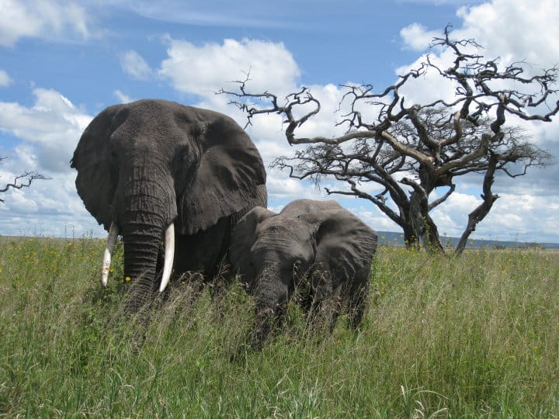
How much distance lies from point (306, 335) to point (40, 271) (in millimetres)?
5643

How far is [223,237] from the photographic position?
879 cm

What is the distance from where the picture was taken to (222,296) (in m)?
7.61

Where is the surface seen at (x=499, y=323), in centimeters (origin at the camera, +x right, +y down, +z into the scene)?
(227, 118, 642)

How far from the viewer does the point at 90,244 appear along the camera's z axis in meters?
13.7

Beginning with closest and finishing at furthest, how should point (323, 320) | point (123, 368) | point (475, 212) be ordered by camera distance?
point (123, 368) < point (323, 320) < point (475, 212)

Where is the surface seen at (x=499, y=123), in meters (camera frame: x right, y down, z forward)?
(6.71, -2.61, 18.98)

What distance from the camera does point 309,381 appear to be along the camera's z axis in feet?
16.5

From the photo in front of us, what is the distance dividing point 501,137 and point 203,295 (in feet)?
46.7

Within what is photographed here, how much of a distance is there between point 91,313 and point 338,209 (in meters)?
3.12

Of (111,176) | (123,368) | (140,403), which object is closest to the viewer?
(140,403)

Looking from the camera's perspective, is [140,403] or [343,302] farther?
[343,302]

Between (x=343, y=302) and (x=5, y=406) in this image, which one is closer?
(x=5, y=406)

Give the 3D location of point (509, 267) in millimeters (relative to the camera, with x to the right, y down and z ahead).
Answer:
(4783, 1202, 12945)

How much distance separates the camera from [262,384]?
195 inches

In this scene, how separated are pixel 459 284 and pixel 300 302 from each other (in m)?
5.06

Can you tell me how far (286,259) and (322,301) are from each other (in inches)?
26.0

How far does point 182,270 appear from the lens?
8.41m

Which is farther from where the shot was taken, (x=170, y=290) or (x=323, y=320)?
(x=170, y=290)

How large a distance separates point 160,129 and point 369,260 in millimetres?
2933

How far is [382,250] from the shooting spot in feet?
46.8

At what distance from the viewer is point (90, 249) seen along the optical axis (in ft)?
42.6

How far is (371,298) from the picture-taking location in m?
8.45
